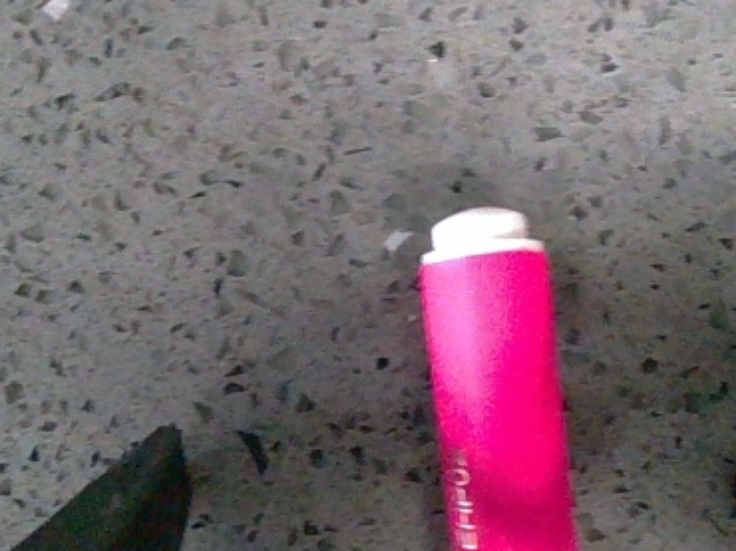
Specify the displacement of the fingertips to the pink pen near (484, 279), resolved along the gripper's left-right, up-down and forward-back axes.
Options: right: 0.3 centimeters, up: 2.8 centimeters and back: 0.4 centimeters | right: 0.3 centimeters, down: 2.8 centimeters and back: 0.4 centimeters

right: 0.3 centimeters, up: 2.8 centimeters and back: 0.4 centimeters

